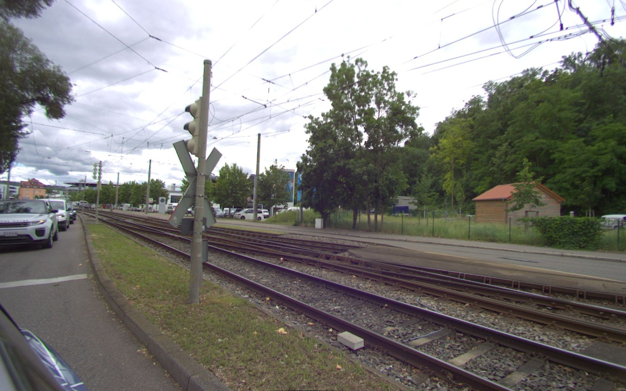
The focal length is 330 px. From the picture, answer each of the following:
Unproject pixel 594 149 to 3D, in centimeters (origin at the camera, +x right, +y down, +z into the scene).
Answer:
(3704, -563, 4207)

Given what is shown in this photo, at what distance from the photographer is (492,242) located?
66.5 feet

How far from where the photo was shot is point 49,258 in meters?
8.76

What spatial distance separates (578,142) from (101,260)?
192 feet

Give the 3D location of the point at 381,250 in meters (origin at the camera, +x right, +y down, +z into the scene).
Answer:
(2.91, 2.16, 12.93)

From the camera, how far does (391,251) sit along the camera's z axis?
1256 cm

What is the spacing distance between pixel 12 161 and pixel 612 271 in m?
43.3

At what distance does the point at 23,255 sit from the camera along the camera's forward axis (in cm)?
916

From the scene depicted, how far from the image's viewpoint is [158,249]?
1195 centimetres

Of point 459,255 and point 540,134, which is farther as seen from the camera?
point 540,134

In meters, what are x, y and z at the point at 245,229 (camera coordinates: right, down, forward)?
(-4.36, 2.37, 22.82)

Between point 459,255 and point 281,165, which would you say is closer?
point 459,255

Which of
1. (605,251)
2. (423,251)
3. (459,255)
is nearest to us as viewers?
(459,255)

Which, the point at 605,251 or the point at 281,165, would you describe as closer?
the point at 605,251

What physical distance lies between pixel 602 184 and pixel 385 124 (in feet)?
115

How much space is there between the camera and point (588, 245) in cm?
1732

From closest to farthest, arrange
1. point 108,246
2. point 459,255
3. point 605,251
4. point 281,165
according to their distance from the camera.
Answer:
point 108,246 → point 459,255 → point 605,251 → point 281,165

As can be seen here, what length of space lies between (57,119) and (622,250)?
4104 centimetres

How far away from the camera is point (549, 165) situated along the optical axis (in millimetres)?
50164

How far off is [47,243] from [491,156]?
7462 cm

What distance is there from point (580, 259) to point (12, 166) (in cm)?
4392

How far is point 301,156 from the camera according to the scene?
29.7 meters

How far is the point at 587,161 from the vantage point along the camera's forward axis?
1676 inches
